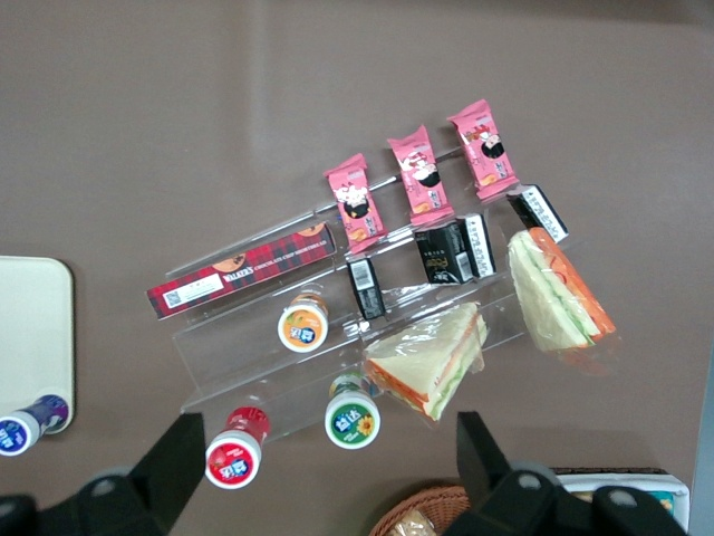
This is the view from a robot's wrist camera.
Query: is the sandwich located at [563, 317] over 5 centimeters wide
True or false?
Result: True
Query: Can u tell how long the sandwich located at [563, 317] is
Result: 13.5 centimeters
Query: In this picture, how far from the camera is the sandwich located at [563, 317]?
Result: 41.6 centimeters
